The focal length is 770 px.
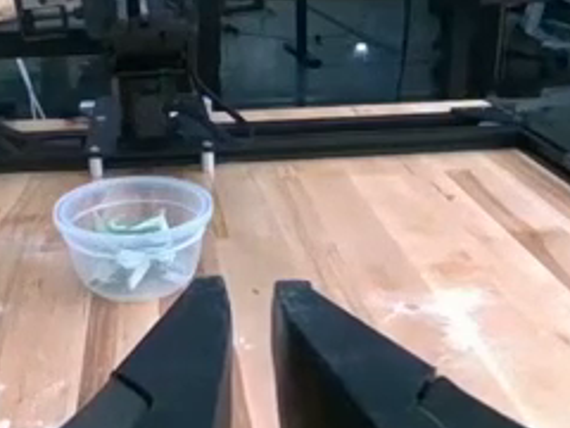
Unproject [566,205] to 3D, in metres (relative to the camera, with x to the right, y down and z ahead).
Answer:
(0.227, -0.008, 0.664)

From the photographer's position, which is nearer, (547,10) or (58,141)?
(58,141)

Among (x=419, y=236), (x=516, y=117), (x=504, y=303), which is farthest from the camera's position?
(x=516, y=117)

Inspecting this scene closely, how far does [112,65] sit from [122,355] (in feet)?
1.147

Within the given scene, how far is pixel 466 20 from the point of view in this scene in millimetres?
2513

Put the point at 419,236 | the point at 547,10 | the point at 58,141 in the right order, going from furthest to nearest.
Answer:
the point at 547,10 > the point at 58,141 > the point at 419,236

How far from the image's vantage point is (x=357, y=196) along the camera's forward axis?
2.221ft

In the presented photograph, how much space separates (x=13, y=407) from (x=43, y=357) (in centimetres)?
4.8

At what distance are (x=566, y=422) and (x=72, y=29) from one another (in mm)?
428

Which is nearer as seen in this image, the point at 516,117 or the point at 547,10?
the point at 516,117

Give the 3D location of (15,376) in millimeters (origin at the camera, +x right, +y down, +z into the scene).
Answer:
(-150, 91, 416)

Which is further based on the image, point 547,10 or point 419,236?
point 547,10

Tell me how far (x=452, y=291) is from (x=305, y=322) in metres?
0.444

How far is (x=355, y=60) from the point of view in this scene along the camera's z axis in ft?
11.753

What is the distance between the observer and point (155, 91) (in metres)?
0.722

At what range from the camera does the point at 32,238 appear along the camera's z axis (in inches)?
22.78

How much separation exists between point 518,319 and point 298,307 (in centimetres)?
42.0

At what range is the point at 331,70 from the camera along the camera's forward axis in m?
3.607

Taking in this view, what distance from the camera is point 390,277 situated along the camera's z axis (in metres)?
0.538

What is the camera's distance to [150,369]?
0.250ft

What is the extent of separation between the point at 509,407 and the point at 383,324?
94 millimetres

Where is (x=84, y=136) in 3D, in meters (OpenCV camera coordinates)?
(-0.206, -0.079, 0.765)

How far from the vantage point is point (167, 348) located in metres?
0.082
